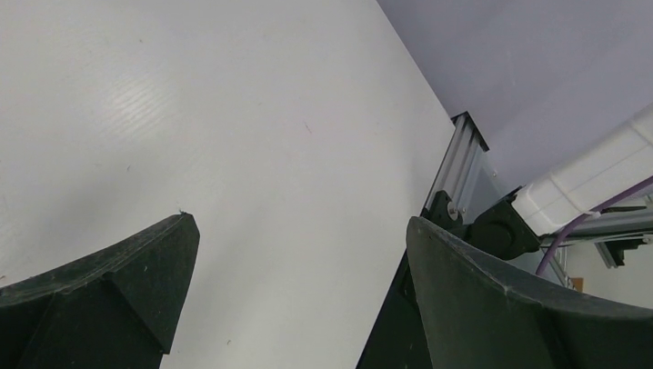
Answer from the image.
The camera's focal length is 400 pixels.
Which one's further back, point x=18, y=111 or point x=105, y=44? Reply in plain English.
Probably point x=105, y=44.
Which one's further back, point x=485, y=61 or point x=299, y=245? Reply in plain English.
Probably point x=485, y=61.
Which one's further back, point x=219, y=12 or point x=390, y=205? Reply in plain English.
Probably point x=390, y=205.
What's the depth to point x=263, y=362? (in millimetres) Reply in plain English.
About 351 millimeters from the camera.
